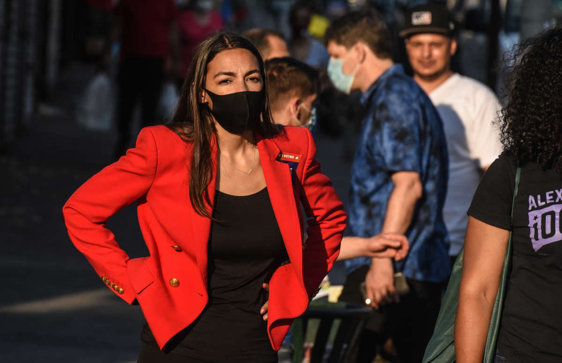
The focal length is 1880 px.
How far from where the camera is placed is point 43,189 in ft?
70.0

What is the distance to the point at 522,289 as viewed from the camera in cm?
566

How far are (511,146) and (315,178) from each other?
138 centimetres

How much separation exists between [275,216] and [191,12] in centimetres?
2240

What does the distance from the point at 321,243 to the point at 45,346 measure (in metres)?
5.00

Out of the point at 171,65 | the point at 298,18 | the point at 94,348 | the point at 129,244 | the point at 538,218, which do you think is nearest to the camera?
the point at 538,218

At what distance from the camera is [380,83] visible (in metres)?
9.27

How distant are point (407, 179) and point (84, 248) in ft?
8.72

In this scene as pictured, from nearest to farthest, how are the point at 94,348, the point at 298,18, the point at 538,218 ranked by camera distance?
the point at 538,218
the point at 94,348
the point at 298,18

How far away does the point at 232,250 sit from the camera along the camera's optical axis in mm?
6434

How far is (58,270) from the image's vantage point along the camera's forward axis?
49.9 feet

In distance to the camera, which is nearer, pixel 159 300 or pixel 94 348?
pixel 159 300

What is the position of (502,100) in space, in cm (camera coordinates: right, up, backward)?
(73, 27, -621)

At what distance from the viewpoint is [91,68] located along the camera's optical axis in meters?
50.9

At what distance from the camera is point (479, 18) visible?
21.6 m

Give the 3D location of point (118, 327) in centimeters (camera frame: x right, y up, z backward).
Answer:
(-111, -100, -1281)

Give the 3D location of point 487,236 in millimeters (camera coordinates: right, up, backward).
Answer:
(628, -166, -5707)

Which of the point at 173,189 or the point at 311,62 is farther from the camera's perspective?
the point at 311,62

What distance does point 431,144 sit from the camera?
9094 millimetres

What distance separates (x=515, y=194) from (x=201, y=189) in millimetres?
1199

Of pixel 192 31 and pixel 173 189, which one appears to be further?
pixel 192 31

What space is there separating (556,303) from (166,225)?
1.47 metres

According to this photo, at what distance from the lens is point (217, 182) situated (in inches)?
258
